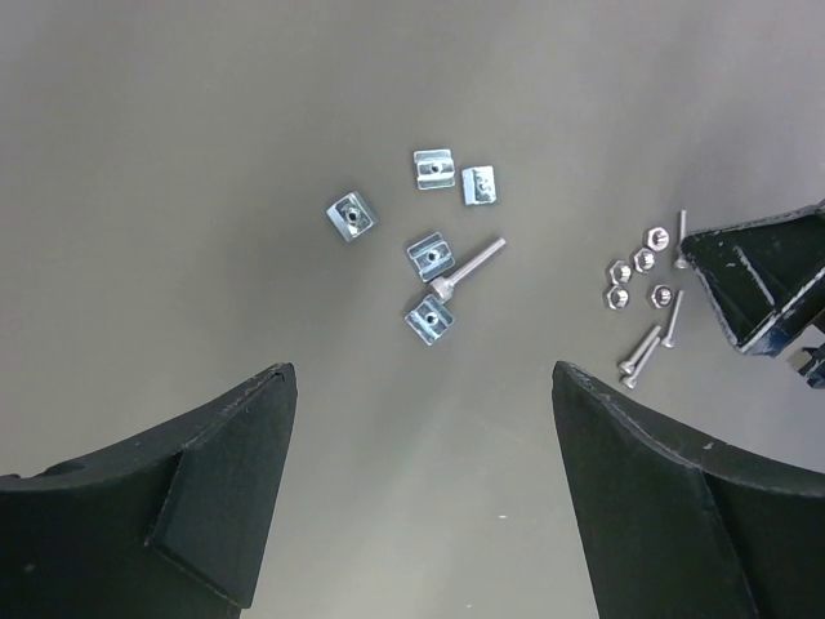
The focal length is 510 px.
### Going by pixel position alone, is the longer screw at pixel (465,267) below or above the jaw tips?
In the camera image, the longer screw at pixel (465,267) is above the jaw tips.

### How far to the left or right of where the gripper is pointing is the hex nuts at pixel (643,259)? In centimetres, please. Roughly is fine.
13 cm to the right, more or less.

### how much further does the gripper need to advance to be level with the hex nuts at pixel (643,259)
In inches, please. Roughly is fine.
Close to 5 in.

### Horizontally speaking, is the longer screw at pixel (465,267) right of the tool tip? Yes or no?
yes

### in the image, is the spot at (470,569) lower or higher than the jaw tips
In the image, the spot at (470,569) appears lower than the jaw tips.

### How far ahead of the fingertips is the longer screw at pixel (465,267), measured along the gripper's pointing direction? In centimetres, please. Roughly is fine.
Close to 11 cm.

